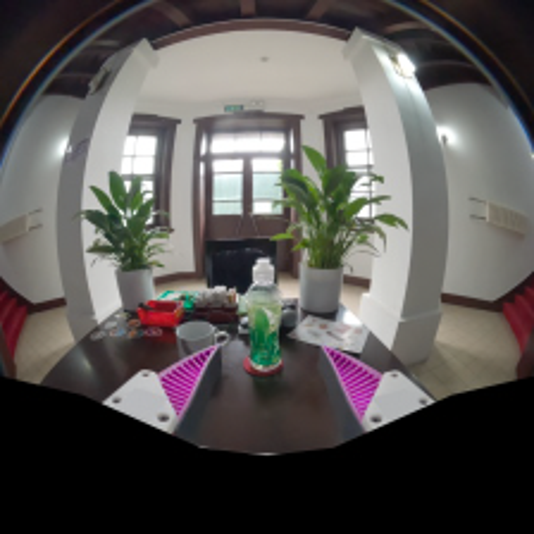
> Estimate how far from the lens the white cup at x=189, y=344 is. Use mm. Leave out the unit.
364
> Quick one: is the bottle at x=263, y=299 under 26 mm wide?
no
